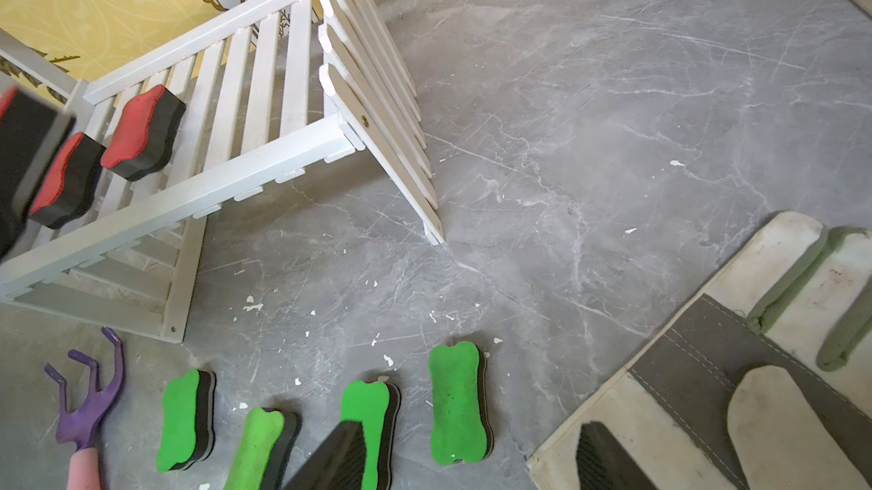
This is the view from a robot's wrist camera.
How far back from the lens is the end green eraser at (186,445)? ~11.5 in
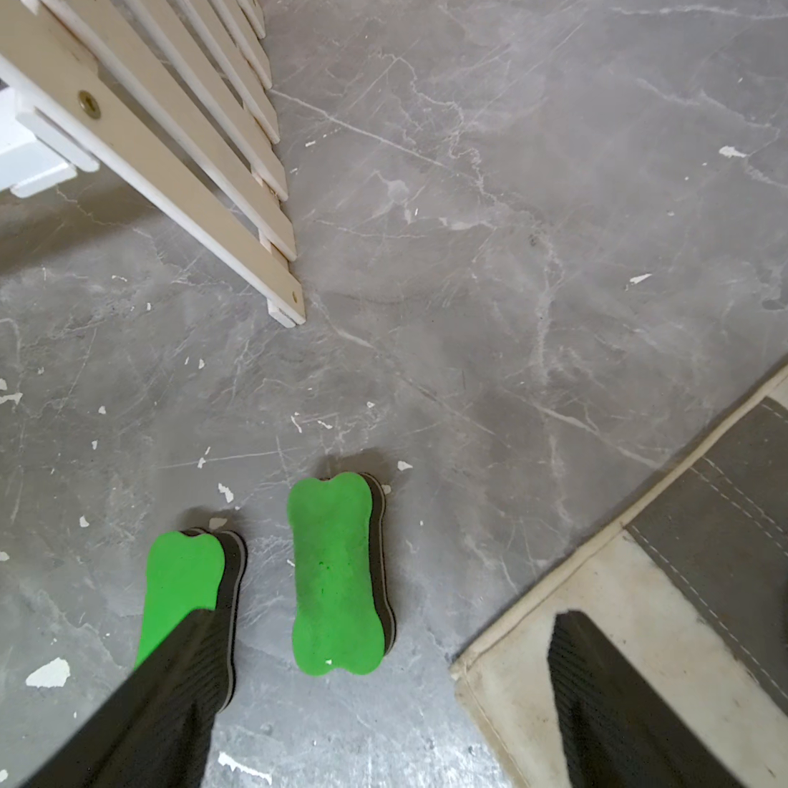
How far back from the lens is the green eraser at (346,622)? ~7.5 in
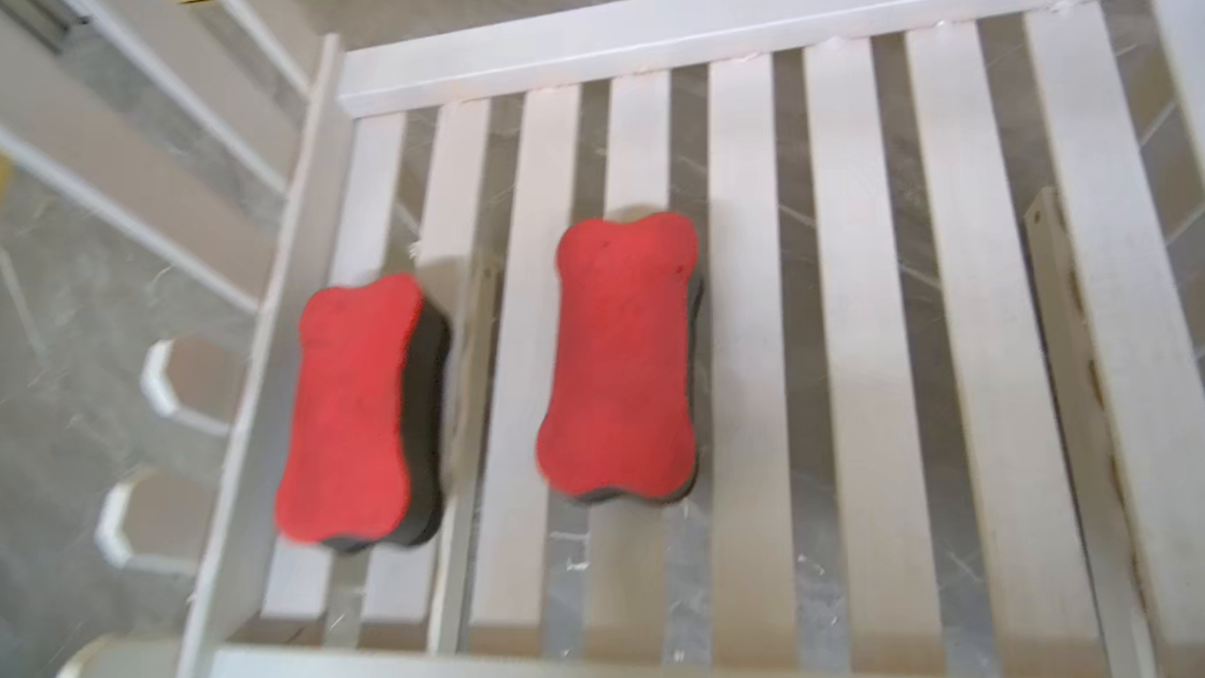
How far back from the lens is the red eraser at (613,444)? ~5.5 in
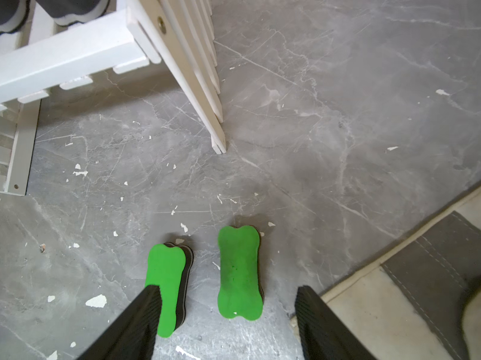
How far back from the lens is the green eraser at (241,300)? ~6.7 in
